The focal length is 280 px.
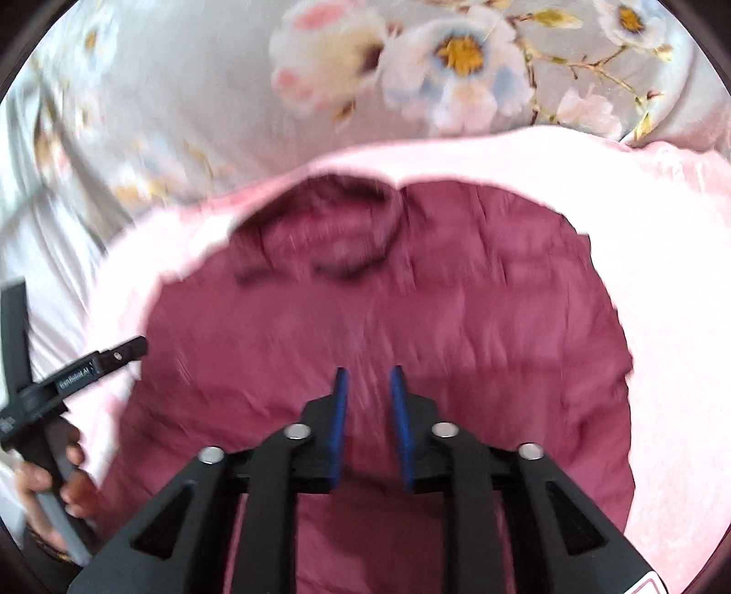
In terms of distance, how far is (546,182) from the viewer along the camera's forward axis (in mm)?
222

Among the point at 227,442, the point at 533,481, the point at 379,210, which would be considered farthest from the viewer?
the point at 379,210

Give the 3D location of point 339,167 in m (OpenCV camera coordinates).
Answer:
(-0.033, -0.164, 0.306)

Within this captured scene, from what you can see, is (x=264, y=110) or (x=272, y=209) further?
(x=264, y=110)

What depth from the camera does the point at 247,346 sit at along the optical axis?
0.633 ft

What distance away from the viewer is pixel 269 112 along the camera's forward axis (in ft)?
1.155

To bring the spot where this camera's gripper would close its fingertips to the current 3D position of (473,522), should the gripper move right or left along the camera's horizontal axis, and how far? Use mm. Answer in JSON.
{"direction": "right", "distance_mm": 22}

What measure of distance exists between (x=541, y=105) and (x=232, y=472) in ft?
1.638

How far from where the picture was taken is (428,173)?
0.260 meters

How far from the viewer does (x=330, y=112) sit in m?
0.365

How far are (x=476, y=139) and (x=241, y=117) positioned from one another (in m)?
0.360

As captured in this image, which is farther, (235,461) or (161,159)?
(161,159)

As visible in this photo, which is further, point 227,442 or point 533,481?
point 227,442

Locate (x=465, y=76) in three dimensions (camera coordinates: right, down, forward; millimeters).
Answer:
(140, -328, 285)

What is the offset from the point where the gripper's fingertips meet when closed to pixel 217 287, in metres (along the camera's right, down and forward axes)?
(-0.143, -0.055, 0.113)

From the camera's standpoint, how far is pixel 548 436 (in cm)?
11.2

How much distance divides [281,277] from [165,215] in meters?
0.417

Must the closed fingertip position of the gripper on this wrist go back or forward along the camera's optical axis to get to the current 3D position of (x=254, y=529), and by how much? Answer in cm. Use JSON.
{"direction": "back", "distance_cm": 8.6}

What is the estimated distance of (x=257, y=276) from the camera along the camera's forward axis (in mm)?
233

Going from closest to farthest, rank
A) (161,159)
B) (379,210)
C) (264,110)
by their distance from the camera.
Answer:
(379,210), (264,110), (161,159)

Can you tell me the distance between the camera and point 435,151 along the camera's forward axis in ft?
0.898

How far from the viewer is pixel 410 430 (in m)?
0.082

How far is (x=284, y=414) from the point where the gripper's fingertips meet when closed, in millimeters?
65

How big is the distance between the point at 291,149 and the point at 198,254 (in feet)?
0.814

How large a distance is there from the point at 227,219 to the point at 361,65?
288 mm

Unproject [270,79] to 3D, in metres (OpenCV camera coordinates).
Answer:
(-0.138, -0.325, 0.290)

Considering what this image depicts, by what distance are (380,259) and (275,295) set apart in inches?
3.36
